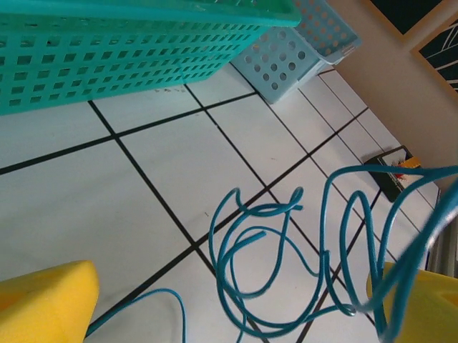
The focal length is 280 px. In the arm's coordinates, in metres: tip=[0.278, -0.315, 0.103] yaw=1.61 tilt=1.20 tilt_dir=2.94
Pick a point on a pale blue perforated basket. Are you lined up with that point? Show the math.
Pale blue perforated basket: pixel (286, 57)
Spot straight below the gripper: (142, 323)
Offset right in the image ≈ 0.087 m
Offset up in the image ≈ 0.259 m
Image right, in the arm's axes = (cos(yaw), sin(yaw)) = (cos(1.61), sin(1.61)) = (-0.039, 0.999)
Image up, in the arm's axes = (-sin(yaw), cos(yaw)) = (-0.999, -0.039)
Move = offset right × image right + offset up × image up = 0.087 × (-0.039, 0.999) + 0.259 × (-0.999, -0.039) = (-0.262, 0.077) m
Target = tip + move = (0.278, -0.315) + (-0.262, 0.077) = (0.016, -0.238) m
Distance to move = √((-0.262)² + 0.077²) = 0.273 m
Lined up (within 0.02 m)? 0.273 ≥ 0.02, so no
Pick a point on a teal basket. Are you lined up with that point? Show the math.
Teal basket: pixel (143, 50)
Spot straight below the gripper: (142, 323)
Offset right in the image ≈ -0.050 m
Offset up in the image ≈ 0.138 m
Image right, in the arm's axes = (cos(yaw), sin(yaw)) = (cos(1.61), sin(1.61)) = (-0.039, 0.999)
Image up, in the arm's axes = (-sin(yaw), cos(yaw)) = (-0.999, -0.039)
Move = offset right × image right + offset up × image up = -0.050 × (-0.039, 0.999) + 0.138 × (-0.999, -0.039) = (-0.136, -0.055) m
Target = tip + move = (0.278, -0.315) + (-0.136, -0.055) = (0.142, -0.370) m
Distance to move = √((-0.136)² + (-0.055)²) = 0.147 m
Lined up (within 0.02 m)? 0.147 ≥ 0.02, so no
